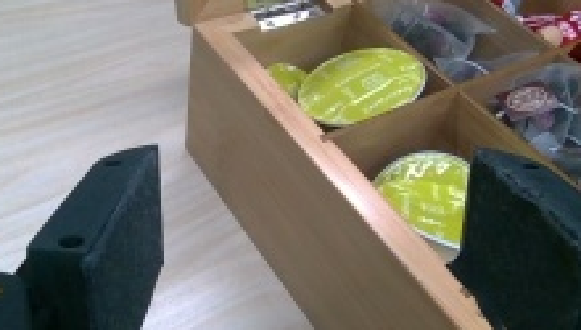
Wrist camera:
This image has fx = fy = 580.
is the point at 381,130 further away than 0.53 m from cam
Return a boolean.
False
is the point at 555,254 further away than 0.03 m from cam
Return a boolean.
True
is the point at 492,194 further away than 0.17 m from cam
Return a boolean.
False
